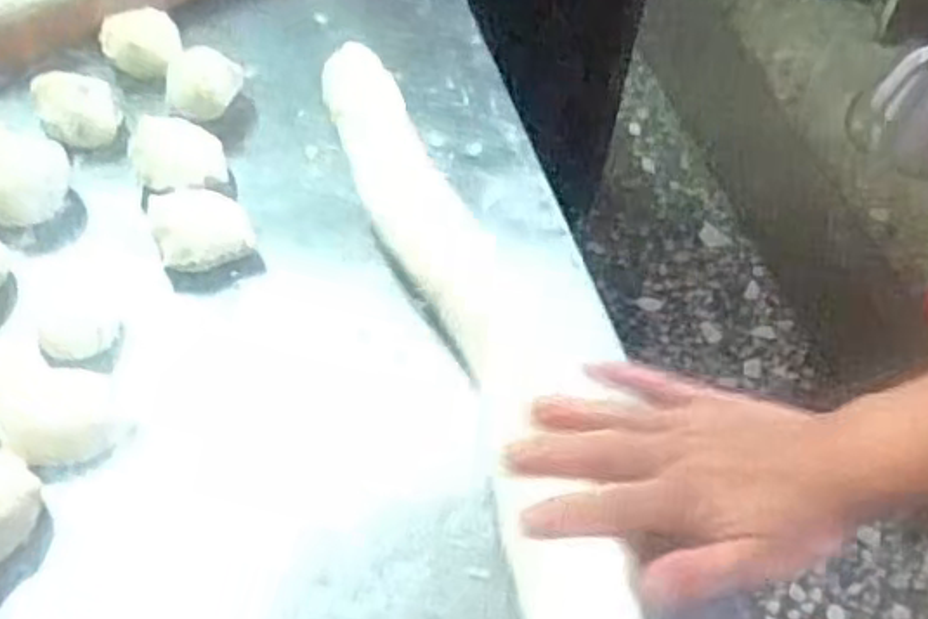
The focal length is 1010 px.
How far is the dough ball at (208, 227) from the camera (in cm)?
59.9
